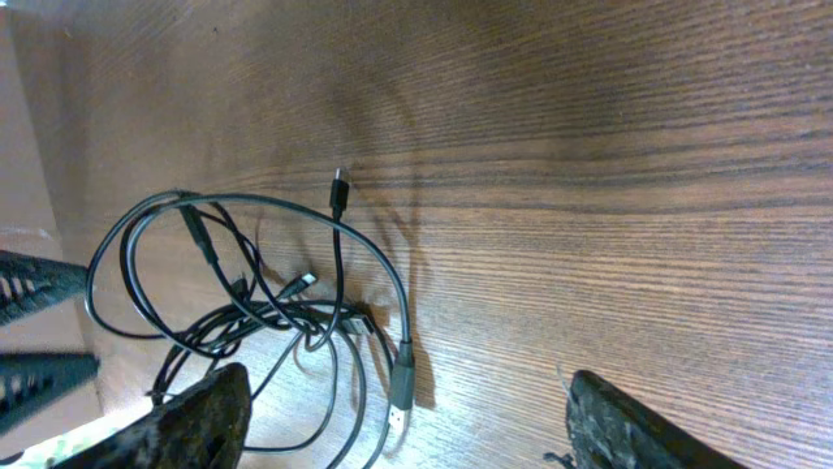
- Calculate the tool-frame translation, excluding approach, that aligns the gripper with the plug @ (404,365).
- 0.6 centimetres to the left; 9.5 centimetres down.
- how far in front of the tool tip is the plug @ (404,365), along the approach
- About 11.4 centimetres.
